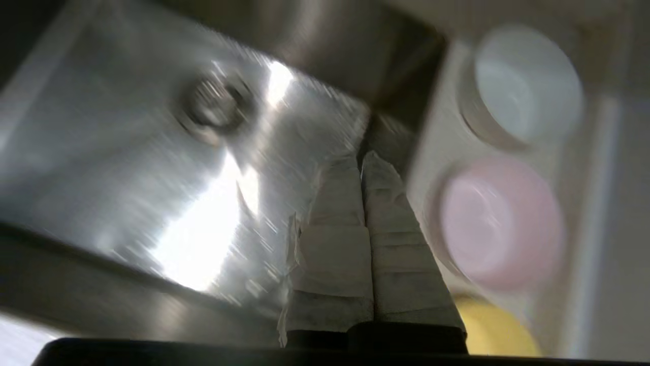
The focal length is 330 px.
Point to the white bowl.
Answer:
[523, 84]

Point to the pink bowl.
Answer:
(499, 220)

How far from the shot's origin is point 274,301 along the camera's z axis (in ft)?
1.517
